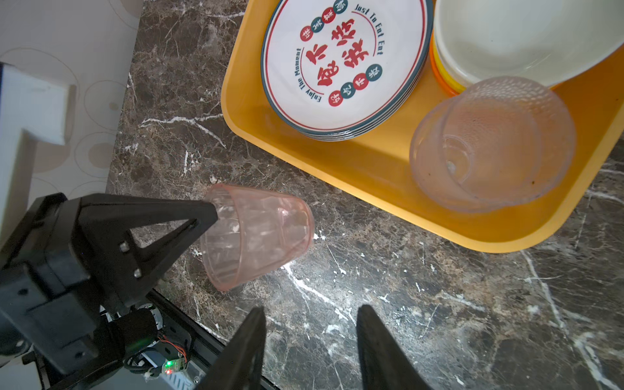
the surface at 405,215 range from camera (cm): 19.4
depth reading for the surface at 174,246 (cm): 16.9
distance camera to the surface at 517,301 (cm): 22.2
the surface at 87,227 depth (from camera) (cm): 12.4
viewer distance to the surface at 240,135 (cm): 26.4
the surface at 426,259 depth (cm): 25.3
